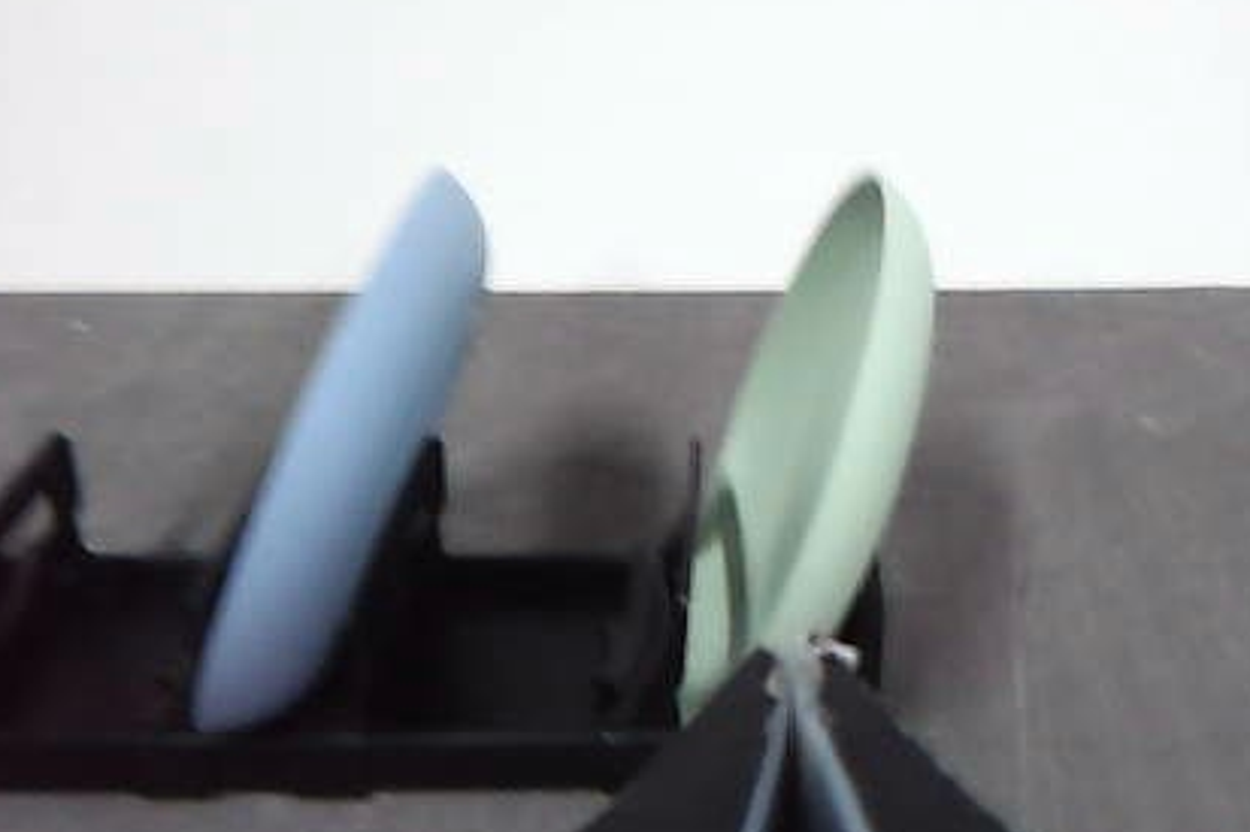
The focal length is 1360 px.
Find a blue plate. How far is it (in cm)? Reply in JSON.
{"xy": [361, 449], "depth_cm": 37.6}
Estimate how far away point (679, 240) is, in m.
0.807
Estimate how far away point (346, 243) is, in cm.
79.2
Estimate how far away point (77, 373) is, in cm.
69.4
